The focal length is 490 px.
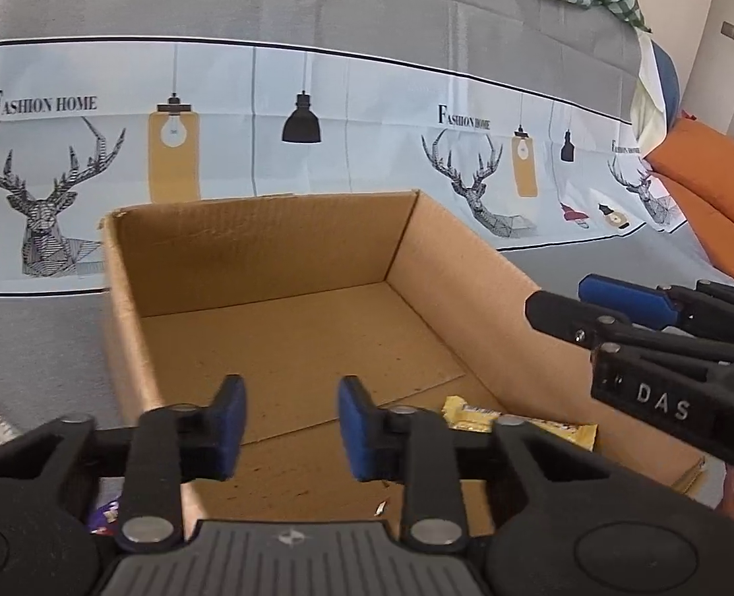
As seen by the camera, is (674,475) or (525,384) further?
(525,384)

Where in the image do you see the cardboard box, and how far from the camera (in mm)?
(256, 251), 380 mm

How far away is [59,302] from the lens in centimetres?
37.1

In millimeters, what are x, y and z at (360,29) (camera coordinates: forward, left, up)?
(596, -1, 363)

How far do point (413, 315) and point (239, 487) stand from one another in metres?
0.240

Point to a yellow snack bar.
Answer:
(469, 417)

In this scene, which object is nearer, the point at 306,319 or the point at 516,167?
the point at 306,319

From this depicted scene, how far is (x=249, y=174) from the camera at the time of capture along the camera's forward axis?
1.874 feet

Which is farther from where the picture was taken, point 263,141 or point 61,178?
point 263,141

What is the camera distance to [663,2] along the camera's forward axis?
1192 millimetres

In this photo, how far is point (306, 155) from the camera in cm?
60.9

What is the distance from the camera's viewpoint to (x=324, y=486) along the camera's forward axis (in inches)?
11.92

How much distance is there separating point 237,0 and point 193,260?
1.165 feet

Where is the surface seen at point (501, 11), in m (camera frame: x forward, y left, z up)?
(0.724, -0.250, 0.486)

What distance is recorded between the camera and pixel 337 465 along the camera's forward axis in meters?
0.318

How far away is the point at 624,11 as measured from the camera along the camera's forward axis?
35.52 inches

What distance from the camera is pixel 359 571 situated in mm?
57

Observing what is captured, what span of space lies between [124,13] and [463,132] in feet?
1.756

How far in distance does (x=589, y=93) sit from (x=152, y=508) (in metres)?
1.139
